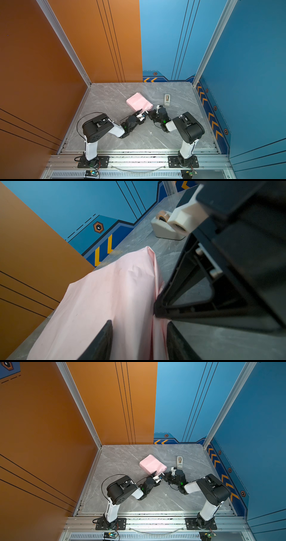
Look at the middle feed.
1. the depth at the dispenser @ x=164, y=227?
a) 0.27 m
b) 0.55 m
c) 2.22 m
d) 1.10 m
a)
2. what depth is the spot at pixel x=95, y=207 at
a) 0.43 m
b) 0.28 m
a)
3. Please compare the spot at pixel x=26, y=276 and the spot at pixel x=125, y=342 and say which is nearer to the camera.
a) the spot at pixel x=26, y=276
b) the spot at pixel x=125, y=342
b)
4. camera to the spot at pixel x=108, y=270 distance pls
a) 0.31 m
b) 0.18 m
c) 0.10 m
d) 0.53 m
b)
5. Which one is deeper in the image, the spot at pixel x=107, y=281 or the spot at pixel x=145, y=332?
a) the spot at pixel x=107, y=281
b) the spot at pixel x=145, y=332
a)
6. Can you measure the dispenser @ x=164, y=227 to the spot at pixel x=145, y=332?
a) 0.52 m
b) 0.25 m
b)
